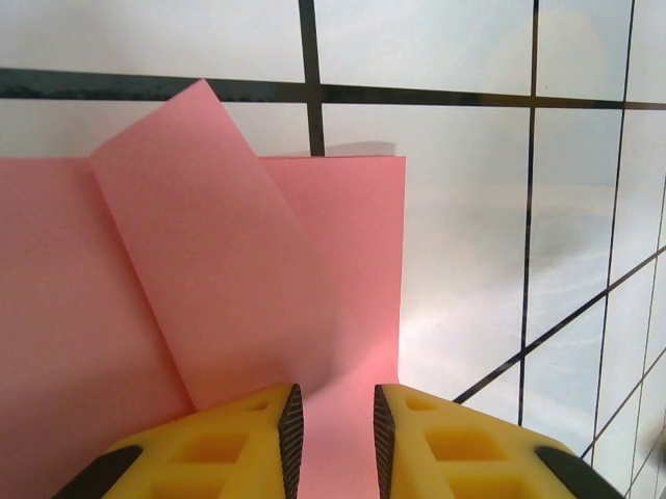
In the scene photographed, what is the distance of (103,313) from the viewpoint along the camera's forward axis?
0.220 feet

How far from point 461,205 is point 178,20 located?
9.2 cm

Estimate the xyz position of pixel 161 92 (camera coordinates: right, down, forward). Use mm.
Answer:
(-28, -27, 68)

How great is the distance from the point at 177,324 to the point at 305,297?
28 mm

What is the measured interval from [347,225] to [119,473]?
6.4 centimetres

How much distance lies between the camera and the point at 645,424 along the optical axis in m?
0.35

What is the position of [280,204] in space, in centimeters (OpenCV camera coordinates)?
(-1.0, -1.0, 8.4)

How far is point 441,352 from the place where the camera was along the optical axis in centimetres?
13.2

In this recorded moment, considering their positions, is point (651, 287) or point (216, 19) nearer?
point (216, 19)

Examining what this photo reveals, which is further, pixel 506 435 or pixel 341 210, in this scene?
pixel 341 210

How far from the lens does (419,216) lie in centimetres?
11.6

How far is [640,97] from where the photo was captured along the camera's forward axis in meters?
0.22

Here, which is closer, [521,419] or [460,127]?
[460,127]

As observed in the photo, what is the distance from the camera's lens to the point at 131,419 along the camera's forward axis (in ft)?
0.24

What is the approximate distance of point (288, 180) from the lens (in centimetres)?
8.5

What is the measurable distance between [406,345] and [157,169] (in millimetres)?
83

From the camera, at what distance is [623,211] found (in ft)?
0.76
